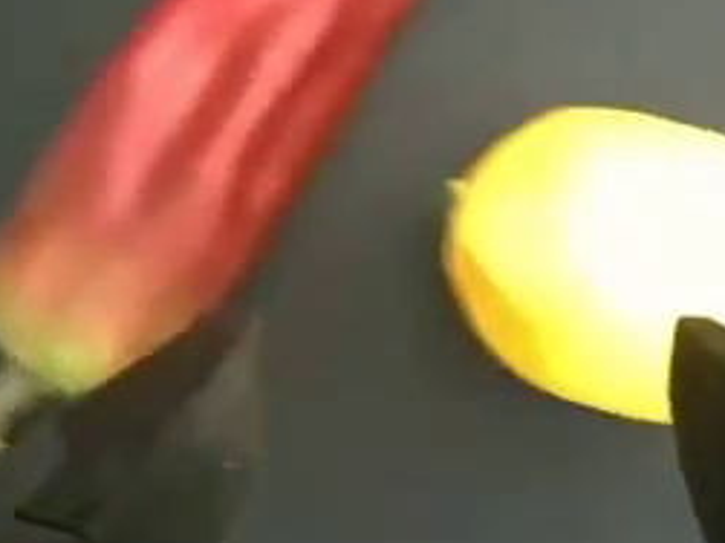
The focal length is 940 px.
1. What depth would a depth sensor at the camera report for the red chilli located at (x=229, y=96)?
The z-distance from the camera to the red chilli located at (x=229, y=96) is 17.1cm.
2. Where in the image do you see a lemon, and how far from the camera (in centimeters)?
(x=645, y=252), 15.1cm
